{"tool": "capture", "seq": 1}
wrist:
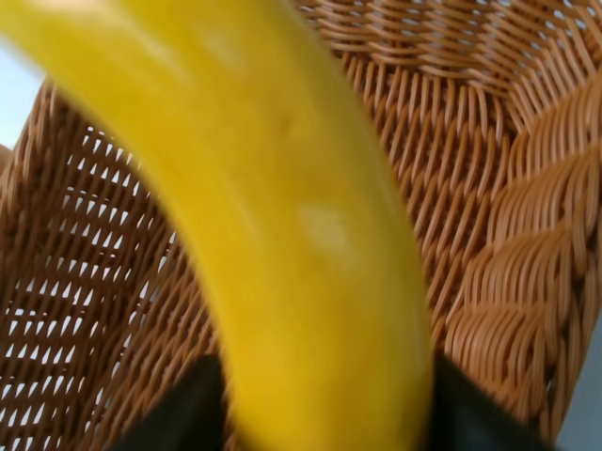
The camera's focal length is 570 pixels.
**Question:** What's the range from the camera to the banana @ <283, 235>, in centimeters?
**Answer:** Approximately 7 centimetres

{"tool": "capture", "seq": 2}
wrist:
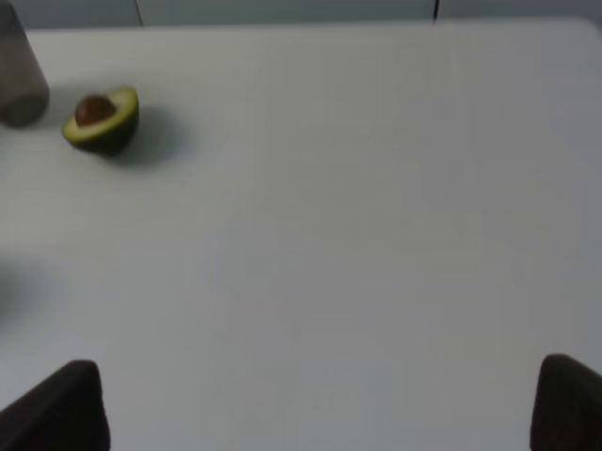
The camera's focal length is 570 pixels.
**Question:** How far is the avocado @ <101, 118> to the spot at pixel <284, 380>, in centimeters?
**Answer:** Approximately 25 centimetres

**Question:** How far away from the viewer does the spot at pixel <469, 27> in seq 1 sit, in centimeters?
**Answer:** Approximately 22 centimetres

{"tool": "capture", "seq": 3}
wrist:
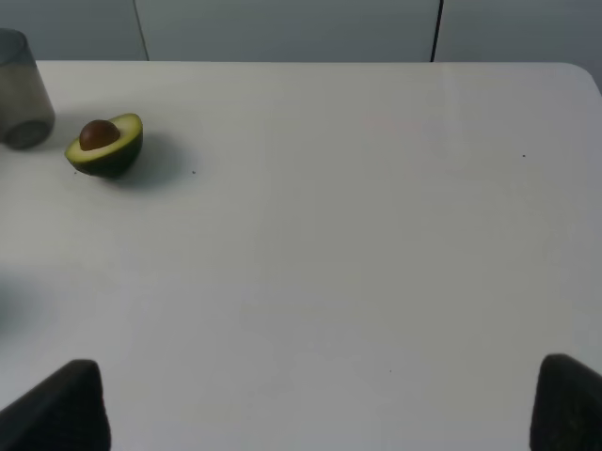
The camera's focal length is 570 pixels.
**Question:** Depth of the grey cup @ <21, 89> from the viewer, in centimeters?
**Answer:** Approximately 49 centimetres

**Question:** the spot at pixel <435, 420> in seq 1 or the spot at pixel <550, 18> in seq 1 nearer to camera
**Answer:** The spot at pixel <435, 420> in seq 1

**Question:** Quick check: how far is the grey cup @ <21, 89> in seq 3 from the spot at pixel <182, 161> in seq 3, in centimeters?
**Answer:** Approximately 15 centimetres

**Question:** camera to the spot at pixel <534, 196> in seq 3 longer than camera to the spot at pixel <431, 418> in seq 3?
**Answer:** Yep

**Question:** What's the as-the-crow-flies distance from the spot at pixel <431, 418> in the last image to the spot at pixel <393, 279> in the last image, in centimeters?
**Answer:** Approximately 11 centimetres

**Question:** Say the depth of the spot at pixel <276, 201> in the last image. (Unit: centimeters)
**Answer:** Approximately 48 centimetres

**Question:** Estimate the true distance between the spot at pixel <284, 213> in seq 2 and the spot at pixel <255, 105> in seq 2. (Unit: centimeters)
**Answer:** Approximately 12 centimetres

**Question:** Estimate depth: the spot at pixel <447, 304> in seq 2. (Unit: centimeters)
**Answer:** Approximately 39 centimetres

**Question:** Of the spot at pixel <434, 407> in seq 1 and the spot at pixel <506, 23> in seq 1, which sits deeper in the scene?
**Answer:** The spot at pixel <506, 23> in seq 1

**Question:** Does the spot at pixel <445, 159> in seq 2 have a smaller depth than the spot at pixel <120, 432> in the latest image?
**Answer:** Nope

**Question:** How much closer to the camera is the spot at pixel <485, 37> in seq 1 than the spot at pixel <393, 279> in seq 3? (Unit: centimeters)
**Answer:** 20 centimetres

